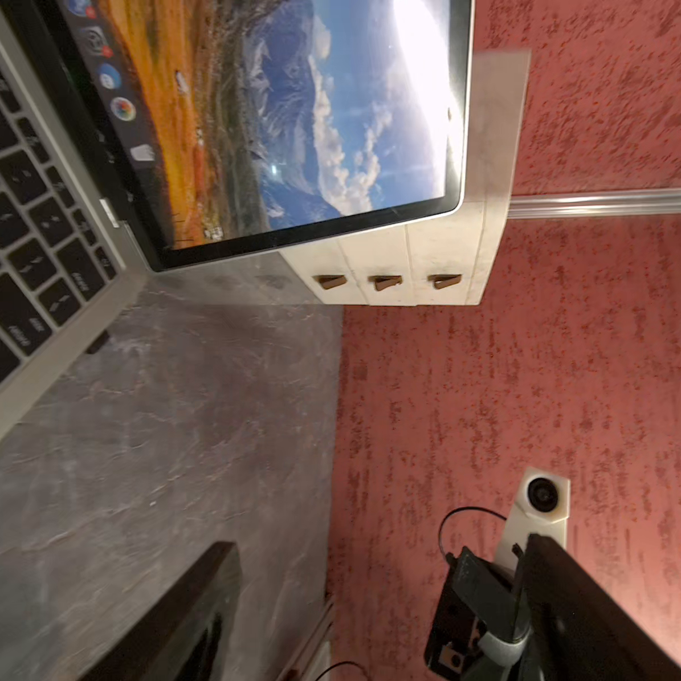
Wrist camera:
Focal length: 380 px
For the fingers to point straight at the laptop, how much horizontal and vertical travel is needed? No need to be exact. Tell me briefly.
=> Needs 0.15 metres left and 0.08 metres up to point at the laptop.
